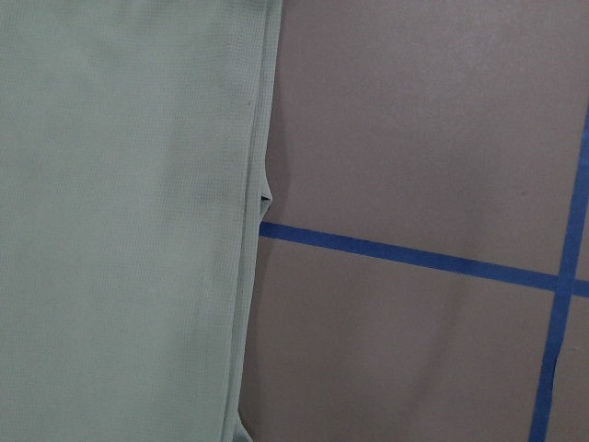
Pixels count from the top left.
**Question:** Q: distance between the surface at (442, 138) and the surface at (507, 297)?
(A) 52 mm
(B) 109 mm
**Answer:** (B) 109 mm

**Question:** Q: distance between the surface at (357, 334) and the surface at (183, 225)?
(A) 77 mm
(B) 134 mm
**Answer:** (B) 134 mm

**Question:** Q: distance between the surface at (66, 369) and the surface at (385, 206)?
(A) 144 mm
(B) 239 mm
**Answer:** (B) 239 mm

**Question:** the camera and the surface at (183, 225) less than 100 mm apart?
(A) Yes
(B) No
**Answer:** (B) No

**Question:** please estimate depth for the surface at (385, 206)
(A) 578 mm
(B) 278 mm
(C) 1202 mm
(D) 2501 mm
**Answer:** (B) 278 mm

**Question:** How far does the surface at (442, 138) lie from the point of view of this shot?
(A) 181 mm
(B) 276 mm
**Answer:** (B) 276 mm

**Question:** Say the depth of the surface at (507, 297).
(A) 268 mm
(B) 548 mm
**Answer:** (A) 268 mm

